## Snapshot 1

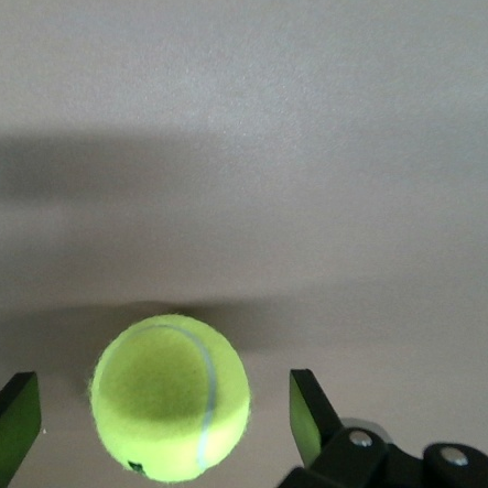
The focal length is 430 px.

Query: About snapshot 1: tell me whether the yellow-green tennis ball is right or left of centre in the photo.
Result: left
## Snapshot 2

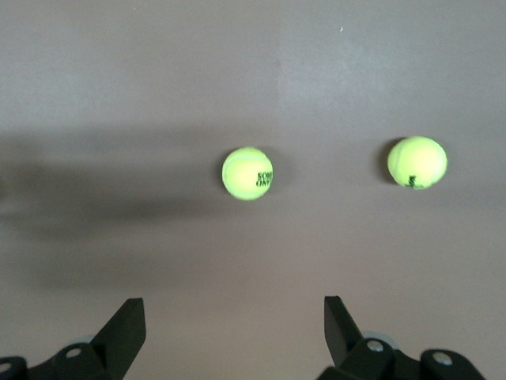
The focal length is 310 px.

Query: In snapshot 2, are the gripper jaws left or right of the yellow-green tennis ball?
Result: left
